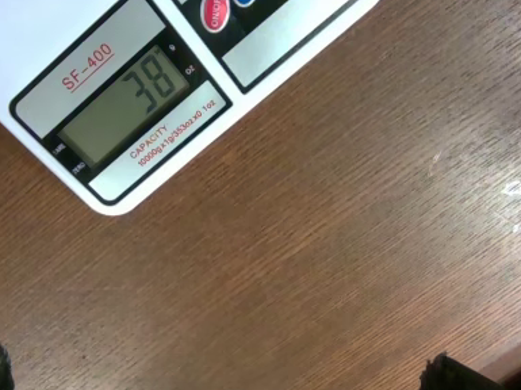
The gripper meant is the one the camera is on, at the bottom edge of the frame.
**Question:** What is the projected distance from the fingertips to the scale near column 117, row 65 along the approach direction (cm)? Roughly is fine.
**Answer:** 10

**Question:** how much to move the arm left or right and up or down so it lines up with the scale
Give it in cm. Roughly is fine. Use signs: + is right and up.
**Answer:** (-4, 5)

